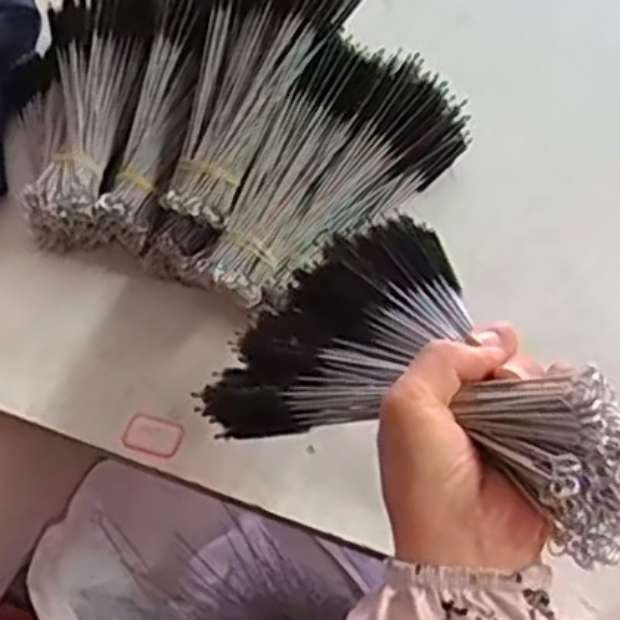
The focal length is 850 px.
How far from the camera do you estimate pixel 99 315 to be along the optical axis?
24.24 inches

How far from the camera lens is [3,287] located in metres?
0.634

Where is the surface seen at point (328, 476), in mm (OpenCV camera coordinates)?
(11, 99, 507)

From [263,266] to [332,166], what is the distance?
0.088 metres

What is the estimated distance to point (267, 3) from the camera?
55.8cm

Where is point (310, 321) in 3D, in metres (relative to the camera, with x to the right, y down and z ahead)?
(0.000, 0.005, 0.410)

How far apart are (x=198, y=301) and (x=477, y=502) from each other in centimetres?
34.2

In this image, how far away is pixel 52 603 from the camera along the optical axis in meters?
0.658

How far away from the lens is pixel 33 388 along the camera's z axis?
579 millimetres

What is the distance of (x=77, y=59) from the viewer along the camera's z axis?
2.049 feet

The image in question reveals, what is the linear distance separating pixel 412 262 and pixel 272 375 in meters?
0.089

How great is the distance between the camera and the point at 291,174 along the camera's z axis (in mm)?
559

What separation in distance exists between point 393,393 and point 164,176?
0.290 metres

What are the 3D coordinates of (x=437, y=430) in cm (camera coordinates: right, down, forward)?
(4.9, 4.6, 32.5)

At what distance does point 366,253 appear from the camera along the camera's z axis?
0.422 m

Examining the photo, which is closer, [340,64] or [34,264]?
[340,64]

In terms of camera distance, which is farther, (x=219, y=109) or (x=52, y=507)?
(x=52, y=507)

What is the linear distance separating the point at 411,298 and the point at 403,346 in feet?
0.096

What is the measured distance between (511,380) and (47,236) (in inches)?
15.57

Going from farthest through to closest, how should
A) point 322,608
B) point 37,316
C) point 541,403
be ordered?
1. point 322,608
2. point 37,316
3. point 541,403

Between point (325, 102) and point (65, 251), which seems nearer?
point (325, 102)

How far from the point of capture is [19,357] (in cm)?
59.6

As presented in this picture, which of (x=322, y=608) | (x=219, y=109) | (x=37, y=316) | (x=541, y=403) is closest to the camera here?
(x=541, y=403)
